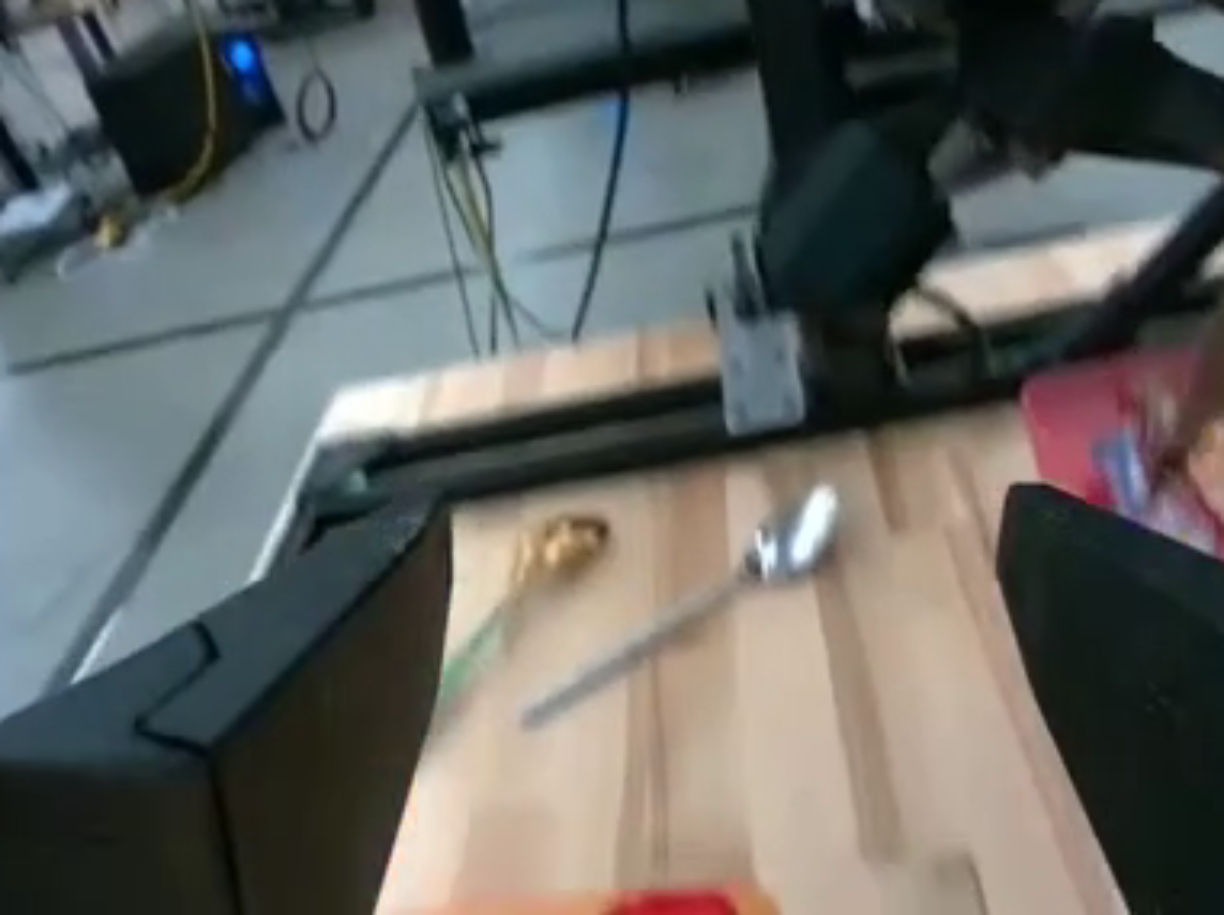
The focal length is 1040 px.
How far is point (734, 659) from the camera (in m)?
0.53
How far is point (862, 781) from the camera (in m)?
0.45
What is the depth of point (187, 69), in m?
4.81
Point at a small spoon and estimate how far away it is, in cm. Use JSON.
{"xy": [791, 544], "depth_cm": 56.6}
